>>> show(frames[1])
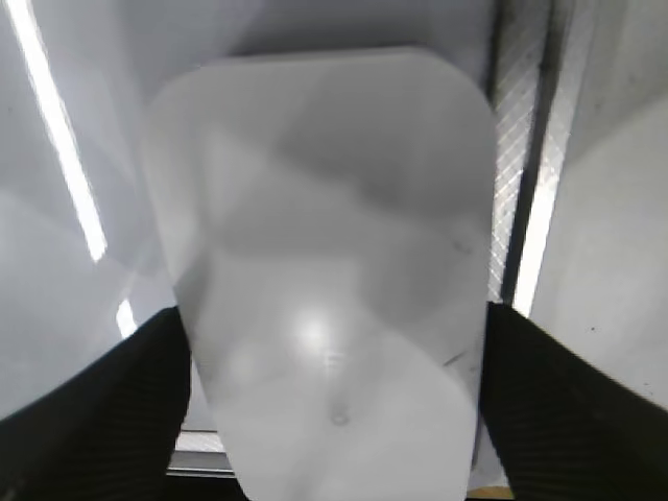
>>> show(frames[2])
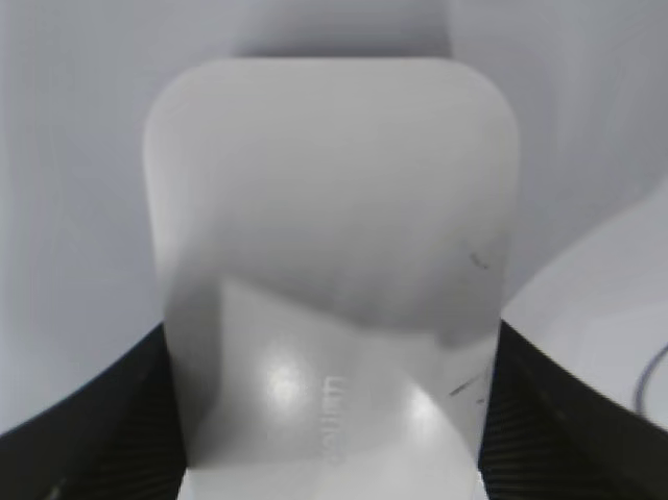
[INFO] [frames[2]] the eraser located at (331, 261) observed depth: 0.086 m.
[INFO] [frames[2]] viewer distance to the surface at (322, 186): 0.082 m.
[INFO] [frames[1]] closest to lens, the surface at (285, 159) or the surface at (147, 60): The surface at (285, 159).
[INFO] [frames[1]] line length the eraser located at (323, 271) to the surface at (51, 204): 0.079 m.
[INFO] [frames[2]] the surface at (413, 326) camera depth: 0.090 m.
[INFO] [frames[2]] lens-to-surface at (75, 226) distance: 0.118 m.
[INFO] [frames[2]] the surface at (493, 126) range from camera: 0.079 m.
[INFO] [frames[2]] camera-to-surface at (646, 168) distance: 0.117 m.
